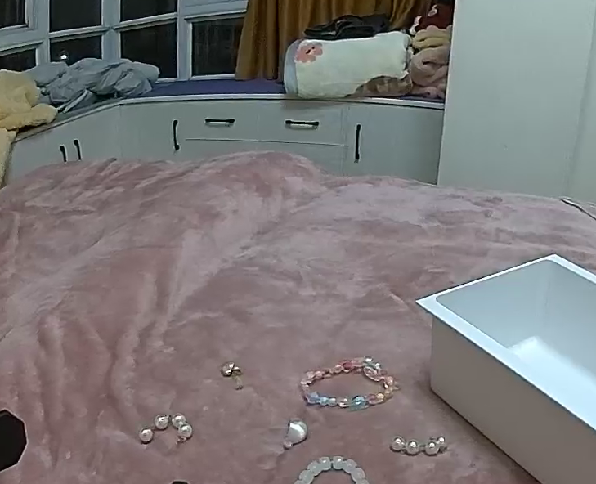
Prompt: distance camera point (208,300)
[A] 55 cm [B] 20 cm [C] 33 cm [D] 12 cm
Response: A

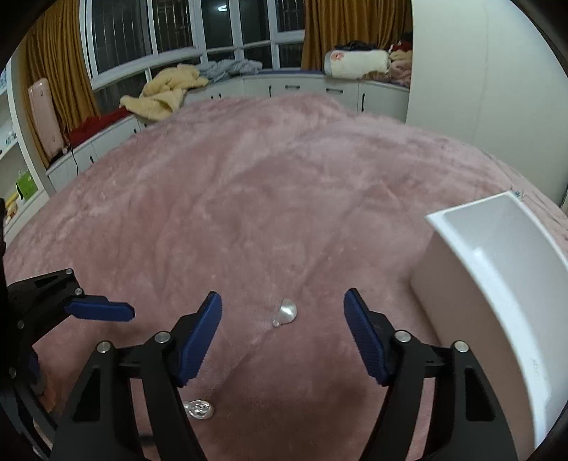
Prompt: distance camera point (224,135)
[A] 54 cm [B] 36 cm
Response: B

